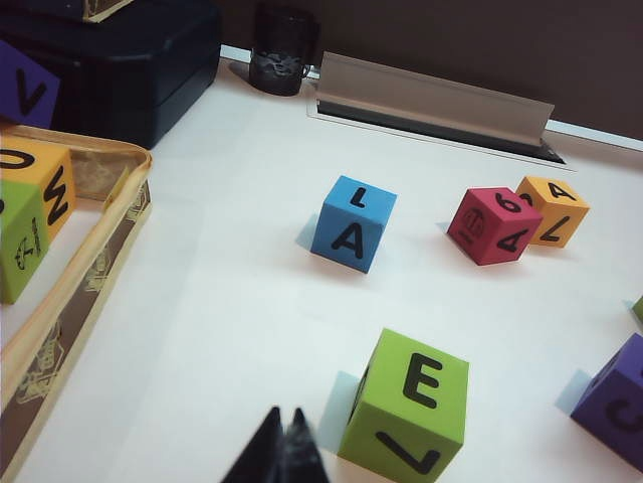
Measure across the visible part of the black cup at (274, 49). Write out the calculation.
Physical size: about 8.5 cm
Endpoints: (253, 47), (314, 54)
Size in the image = sqrt((314 - 253)^2 + (54 - 47)^2) = 61 px
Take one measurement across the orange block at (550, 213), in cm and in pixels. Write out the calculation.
Physical size: about 7.1 cm
Endpoints: (546, 246), (555, 179)
Size in the image = sqrt((555 - 546)^2 + (246 - 179)^2) = 68 px
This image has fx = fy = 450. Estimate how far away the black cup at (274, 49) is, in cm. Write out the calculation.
Distance = focal length * physical size / size in the image = 450 * 8.5 / 61 = 62.7 cm
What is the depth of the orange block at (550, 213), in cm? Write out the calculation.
Distance = focal length * physical size / size in the image = 450 * 7.1 / 68 = 47.0 cm
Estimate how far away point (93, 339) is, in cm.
26.4
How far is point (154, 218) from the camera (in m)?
0.362
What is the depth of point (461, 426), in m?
0.211
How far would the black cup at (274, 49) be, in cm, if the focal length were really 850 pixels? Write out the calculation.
Distance = focal length * physical size / size in the image = 850 * 8.5 / 61 = 118.4 cm
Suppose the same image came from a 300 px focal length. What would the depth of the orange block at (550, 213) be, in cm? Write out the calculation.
Distance = focal length * physical size / size in the image = 300 * 7.1 / 68 = 31.3 cm
